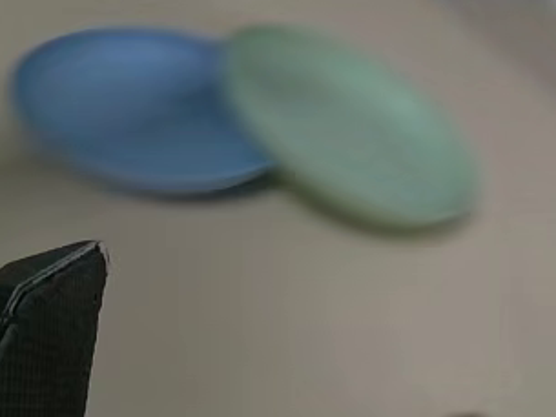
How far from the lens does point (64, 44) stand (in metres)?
0.484

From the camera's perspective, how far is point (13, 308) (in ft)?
0.237

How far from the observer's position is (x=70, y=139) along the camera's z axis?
424mm

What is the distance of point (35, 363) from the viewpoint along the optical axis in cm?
7.5

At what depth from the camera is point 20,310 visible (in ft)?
0.239

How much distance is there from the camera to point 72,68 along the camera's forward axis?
1.572 ft

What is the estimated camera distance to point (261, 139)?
45.3 centimetres

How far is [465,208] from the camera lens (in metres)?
0.479

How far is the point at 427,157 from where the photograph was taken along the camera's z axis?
0.521 m
